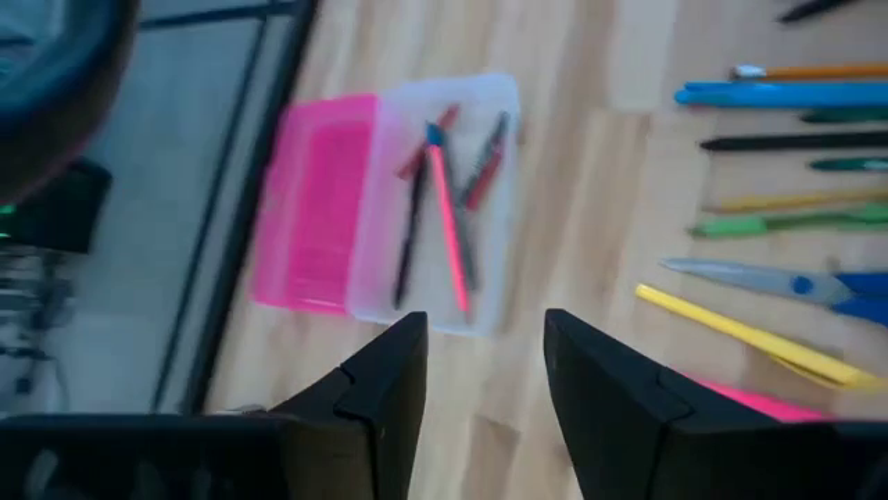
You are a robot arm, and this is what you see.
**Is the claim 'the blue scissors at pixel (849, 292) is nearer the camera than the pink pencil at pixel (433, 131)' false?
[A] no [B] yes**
A

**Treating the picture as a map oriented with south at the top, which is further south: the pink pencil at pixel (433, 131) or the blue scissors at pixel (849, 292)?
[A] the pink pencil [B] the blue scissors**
A

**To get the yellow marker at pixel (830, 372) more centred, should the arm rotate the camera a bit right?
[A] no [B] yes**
B

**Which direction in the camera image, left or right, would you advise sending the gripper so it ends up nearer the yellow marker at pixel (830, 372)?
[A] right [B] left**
A

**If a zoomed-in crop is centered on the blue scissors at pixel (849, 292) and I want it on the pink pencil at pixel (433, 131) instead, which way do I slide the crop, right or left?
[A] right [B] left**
B

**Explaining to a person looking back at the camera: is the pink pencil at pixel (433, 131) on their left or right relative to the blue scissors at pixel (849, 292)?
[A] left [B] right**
B

